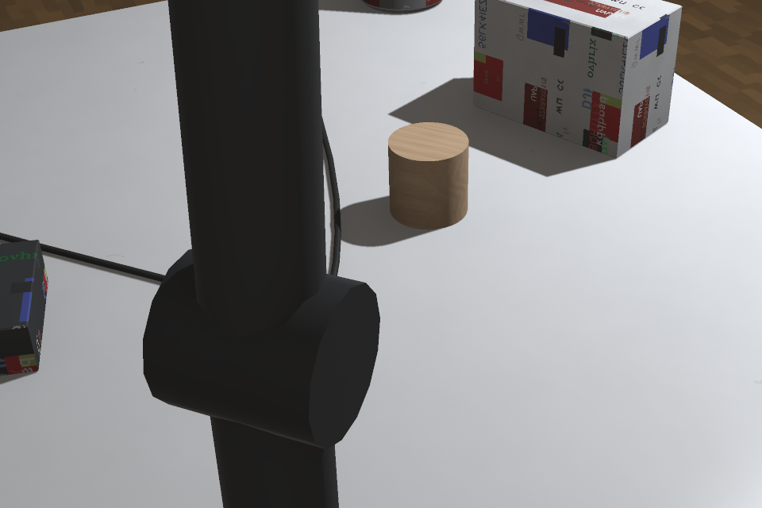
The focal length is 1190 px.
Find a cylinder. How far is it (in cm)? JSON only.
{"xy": [428, 175], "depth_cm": 67.9}
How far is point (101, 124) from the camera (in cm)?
82.2
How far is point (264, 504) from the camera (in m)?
0.390
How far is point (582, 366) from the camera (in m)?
0.593
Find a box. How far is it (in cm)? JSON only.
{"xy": [578, 67], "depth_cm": 75.0}
